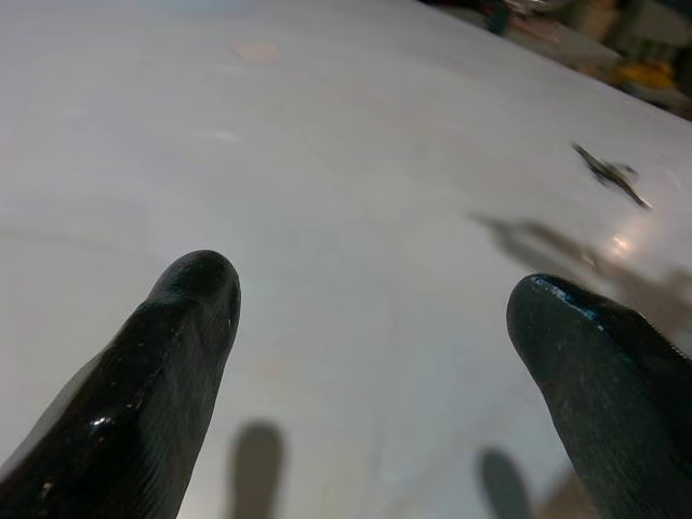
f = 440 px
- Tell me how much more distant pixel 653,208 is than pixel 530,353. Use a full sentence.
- The camera's distance to pixel 653,208 is greater than its distance to pixel 530,353 by 8.4 in.
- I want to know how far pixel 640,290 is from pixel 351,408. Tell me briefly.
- As the crow flies, pixel 640,290 to pixel 351,408 is 7.2 in.
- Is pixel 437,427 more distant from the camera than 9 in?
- No.
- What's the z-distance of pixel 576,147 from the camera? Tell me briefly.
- Measured from the camera, pixel 576,147 is 14.2 in away.
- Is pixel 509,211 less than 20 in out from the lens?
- Yes.
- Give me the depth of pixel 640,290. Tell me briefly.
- By my estimate, pixel 640,290 is 9.4 in from the camera.
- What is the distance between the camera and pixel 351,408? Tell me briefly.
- The depth of pixel 351,408 is 6.3 in.
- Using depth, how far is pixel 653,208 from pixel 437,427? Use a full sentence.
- A string stretched from pixel 653,208 to pixel 437,427 would measure 10.2 in.
